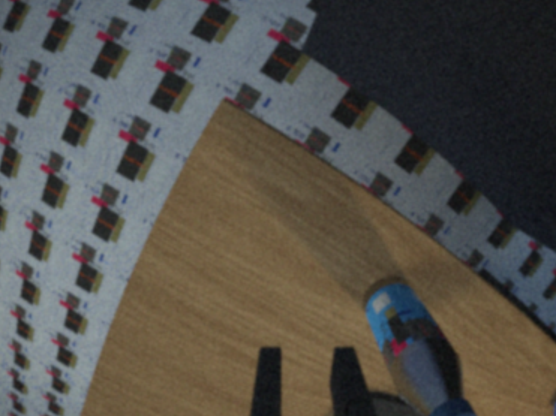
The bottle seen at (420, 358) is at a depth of 18.8 centimeters.
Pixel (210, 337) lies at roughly 30.9 centimeters from the camera.
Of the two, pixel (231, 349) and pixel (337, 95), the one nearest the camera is pixel (231, 349).
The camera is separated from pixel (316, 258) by 28.7 centimeters.
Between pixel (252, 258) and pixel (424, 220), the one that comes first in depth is pixel (252, 258).
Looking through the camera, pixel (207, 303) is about 29.8 centimeters away.
